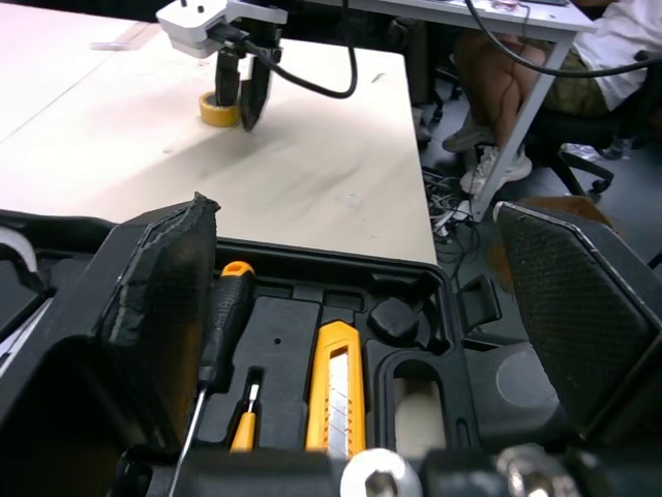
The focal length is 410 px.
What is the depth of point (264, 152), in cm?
41.2
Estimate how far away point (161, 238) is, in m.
0.07
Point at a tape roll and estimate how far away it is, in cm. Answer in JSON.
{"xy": [217, 116], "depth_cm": 42.1}
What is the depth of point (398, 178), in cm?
41.0
